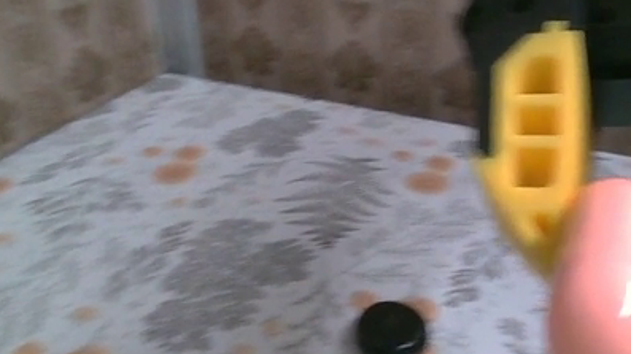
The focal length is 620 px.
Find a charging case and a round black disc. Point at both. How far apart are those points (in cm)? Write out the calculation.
Charging case: pixel (611, 313), depth ≈ 10.9 cm
Round black disc: pixel (393, 334), depth ≈ 38.6 cm
Offset in the image plane ≈ 6.8 cm
Depth offset = 38.6 - 10.9 = 27.7 cm
Distance = sqrt(offset in the image plane^2 + depth offset^2) = sqrt(6.8^2 + 27.7^2) = 28.5 cm
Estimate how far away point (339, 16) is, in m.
0.748
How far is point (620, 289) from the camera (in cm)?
11.0
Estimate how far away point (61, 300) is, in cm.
43.3
